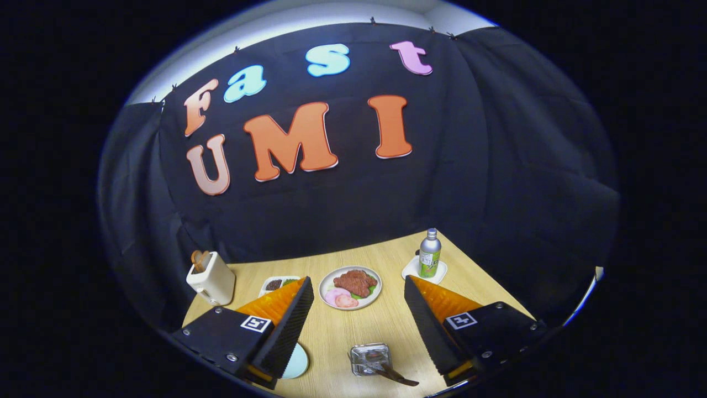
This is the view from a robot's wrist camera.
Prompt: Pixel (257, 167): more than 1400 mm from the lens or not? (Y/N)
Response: N.

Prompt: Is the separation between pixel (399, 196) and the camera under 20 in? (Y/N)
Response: N.

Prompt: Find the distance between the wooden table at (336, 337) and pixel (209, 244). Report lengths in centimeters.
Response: 96.0 cm.

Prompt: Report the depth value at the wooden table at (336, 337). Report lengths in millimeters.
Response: 343 mm.

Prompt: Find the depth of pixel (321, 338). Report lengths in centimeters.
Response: 34.2 cm.

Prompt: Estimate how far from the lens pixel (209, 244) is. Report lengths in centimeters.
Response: 79.2 cm.

